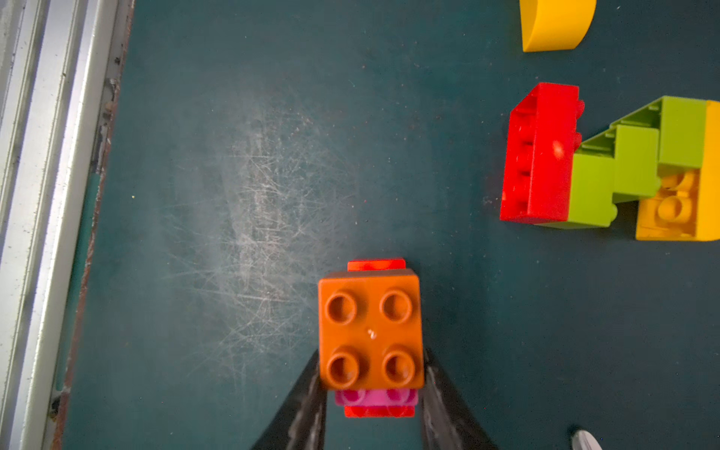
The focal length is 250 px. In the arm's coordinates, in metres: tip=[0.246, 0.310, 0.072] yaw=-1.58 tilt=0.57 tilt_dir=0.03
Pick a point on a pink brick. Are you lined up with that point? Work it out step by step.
Pink brick: at (375, 397)
Spot straight below the gripper: (366, 364)
Gap right in the picture ~ 0.003 m
Gap up in the picture ~ -0.008 m
Picture right, in the arm's axes = (cos(yaw), sin(yaw)) = (cos(-1.58), sin(-1.58)) = (-0.009, -1.000)
Picture up, in the arm's axes = (-sin(yaw), cos(yaw)) = (1.000, -0.009)
Move = gap right * picture right + gap up * picture up = 0.003 * (-0.009, -1.000) + (-0.008) * (1.000, -0.009) = (-0.008, -0.003) m
Goal = tip + move = (0.246, 0.310) + (-0.008, -0.003) = (0.238, 0.307) m
Length of the move = sqrt((-0.008)**2 + (-0.003)**2) = 0.009 m
Lined up (within 0.02 m)? 0.009 < 0.02, so yes
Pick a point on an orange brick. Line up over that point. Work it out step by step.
Orange brick: at (371, 330)
Spot straight below the gripper: (366, 364)
Gap right in the picture ~ 0.002 m
Gap up in the picture ~ 0.016 m
Picture right, in the arm's axes = (cos(yaw), sin(yaw)) = (cos(-1.58), sin(-1.58)) = (-0.009, -1.000)
Picture up, in the arm's axes = (-sin(yaw), cos(yaw)) = (1.000, -0.009)
Move = gap right * picture right + gap up * picture up = 0.002 * (-0.009, -1.000) + 0.016 * (1.000, -0.009) = (0.016, -0.002) m
Goal = tip + move = (0.246, 0.310) + (0.016, -0.002) = (0.262, 0.308) m
Length of the move = sqrt(0.016**2 + (-0.002)**2) = 0.016 m
Lined up before the move (within 0.02 m)? 0.016 < 0.02, so yes
